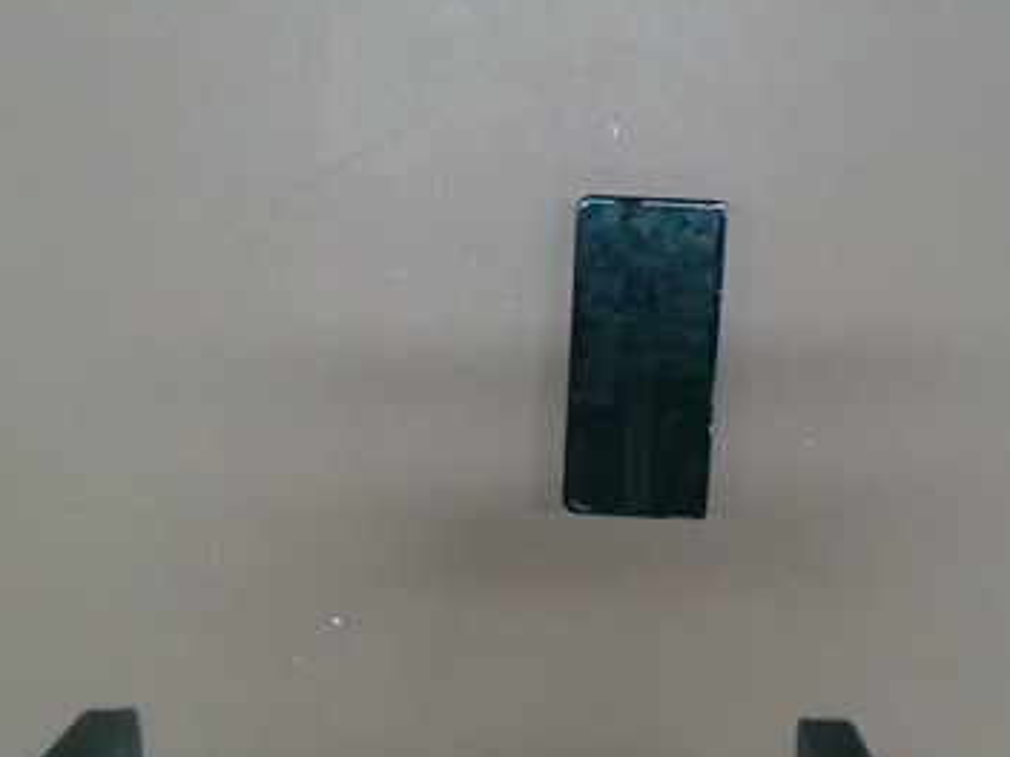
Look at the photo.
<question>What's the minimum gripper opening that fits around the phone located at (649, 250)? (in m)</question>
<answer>approx. 0.069 metres</answer>
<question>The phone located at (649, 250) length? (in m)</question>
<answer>approx. 0.155 metres</answer>
